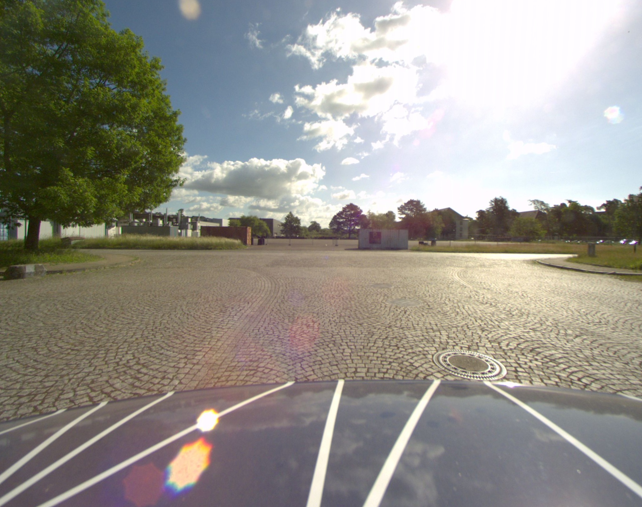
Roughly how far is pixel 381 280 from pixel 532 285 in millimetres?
4959

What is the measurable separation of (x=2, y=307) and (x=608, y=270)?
66.4 feet

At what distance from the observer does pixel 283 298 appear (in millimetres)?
7674

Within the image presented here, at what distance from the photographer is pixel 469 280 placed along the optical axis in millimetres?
10299

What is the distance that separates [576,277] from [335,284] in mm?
9740

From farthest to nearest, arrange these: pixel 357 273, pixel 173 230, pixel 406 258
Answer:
pixel 173 230 → pixel 406 258 → pixel 357 273

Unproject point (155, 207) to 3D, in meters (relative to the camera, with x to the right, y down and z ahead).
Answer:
(-10.33, -2.98, 18.66)

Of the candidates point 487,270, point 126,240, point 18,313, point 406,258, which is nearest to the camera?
point 18,313

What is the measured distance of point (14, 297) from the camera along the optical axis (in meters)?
7.33

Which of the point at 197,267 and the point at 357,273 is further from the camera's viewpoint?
the point at 197,267

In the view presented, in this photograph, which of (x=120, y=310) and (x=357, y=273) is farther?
(x=357, y=273)

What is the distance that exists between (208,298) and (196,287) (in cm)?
151

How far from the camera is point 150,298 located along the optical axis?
24.5ft

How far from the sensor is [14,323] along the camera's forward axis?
5408 mm

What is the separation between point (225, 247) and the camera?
3170cm

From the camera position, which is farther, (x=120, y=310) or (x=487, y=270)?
(x=487, y=270)

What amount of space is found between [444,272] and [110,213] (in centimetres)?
1475

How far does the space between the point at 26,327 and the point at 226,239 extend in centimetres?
3153

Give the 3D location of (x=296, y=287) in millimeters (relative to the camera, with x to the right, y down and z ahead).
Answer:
(-738, 1056, 9272)

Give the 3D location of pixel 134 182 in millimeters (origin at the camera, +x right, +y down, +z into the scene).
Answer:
(-10005, -3885, 15983)

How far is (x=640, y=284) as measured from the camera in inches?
345

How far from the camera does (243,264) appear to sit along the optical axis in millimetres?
15681

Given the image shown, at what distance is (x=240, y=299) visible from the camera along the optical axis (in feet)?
24.7
